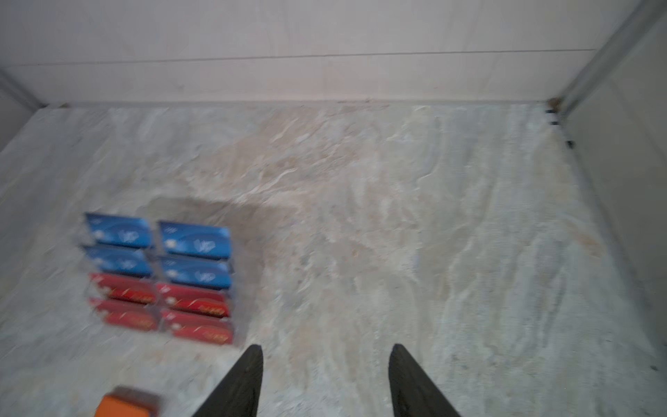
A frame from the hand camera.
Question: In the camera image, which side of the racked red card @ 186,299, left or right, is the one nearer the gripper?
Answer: right

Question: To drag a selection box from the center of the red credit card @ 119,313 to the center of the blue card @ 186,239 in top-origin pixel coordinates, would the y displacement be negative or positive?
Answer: negative

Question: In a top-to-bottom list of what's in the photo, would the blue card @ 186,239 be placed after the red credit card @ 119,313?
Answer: no

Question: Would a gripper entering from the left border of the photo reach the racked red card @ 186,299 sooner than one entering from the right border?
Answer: yes

